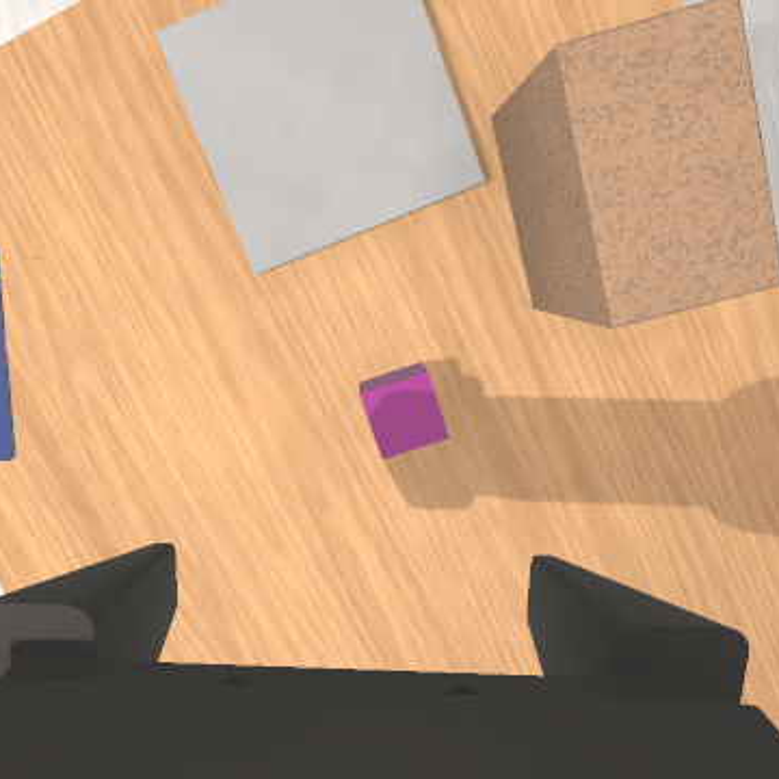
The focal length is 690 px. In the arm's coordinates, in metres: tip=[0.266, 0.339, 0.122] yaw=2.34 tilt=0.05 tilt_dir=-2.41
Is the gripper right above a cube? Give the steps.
Cube: at (403, 410)
Spot straight below the gripper: (354, 447)
Gap right in the image ≈ 0.017 m
Gap up in the image ≈ 0.021 m
Image right, in the arm's axes = (cos(yaw), sin(yaw)) = (cos(2.34), sin(2.34)) = (-0.696, 0.718)
Image up, in the arm's axes = (-sin(yaw), cos(yaw)) = (-0.718, -0.696)
Move = gap right × image right + gap up × image up = 0.017 × (-0.696, 0.718) + 0.021 × (-0.718, -0.696) = (-0.027, -0.002) m
Goal = tip + move = (0.266, 0.339) + (-0.027, -0.002) = (0.239, 0.337) m
Distance to move = √((-0.027)² + (-0.002)²) = 0.027 m
Lined up (within 0.02 m)? 0.027 ≥ 0.02, so no
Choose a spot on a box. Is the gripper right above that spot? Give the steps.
Box: at (641, 169)
Spot straight below the gripper: (354, 447)
Gap right in the image ≈ 0.070 m
Gap up in the image ≈ 0.097 m
Image right, in the arm's axes = (cos(yaw), sin(yaw)) = (cos(2.34), sin(2.34)) = (-0.696, 0.718)
Image up, in the arm's axes = (-sin(yaw), cos(yaw)) = (-0.718, -0.696)
Move = gap right × image right + gap up × image up = 0.070 × (-0.696, 0.718) + 0.097 × (-0.718, -0.696) = (-0.118, -0.017) m
Goal = tip + move = (0.266, 0.339) + (-0.118, -0.017) = (0.148, 0.322) m
Distance to move = √((-0.118)² + (-0.017)²) = 0.119 m
Lined up (within 0.02 m)? 0.119 ≥ 0.02, so no
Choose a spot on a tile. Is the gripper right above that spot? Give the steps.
Tile: at (319, 117)
Spot straight below the gripper: (354, 447)
Gap right in the image ≈ -0.015 m
Gap up in the image ≈ 0.123 m
Image right, in the arm's axes = (cos(yaw), sin(yaw)) = (cos(2.34), sin(2.34)) = (-0.696, 0.718)
Image up, in the arm's axes = (-sin(yaw), cos(yaw)) = (-0.718, -0.696)
Move = gap right × image right + gap up × image up = -0.015 × (-0.696, 0.718) + 0.123 × (-0.718, -0.696) = (-0.078, -0.096) m
Goal = tip + move = (0.266, 0.339) + (-0.078, -0.096) = (0.188, 0.243) m
Distance to move = √((-0.078)² + (-0.096)²) = 0.124 m
Lined up (within 0.02 m)? 0.124 ≥ 0.02, so no
